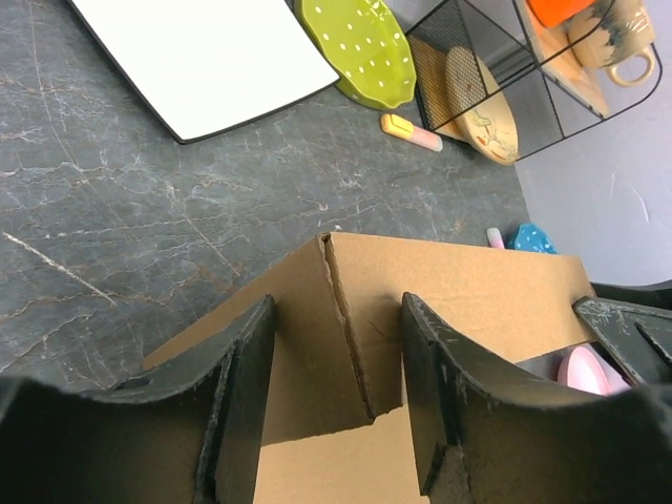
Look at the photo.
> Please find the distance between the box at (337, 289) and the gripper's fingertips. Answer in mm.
18
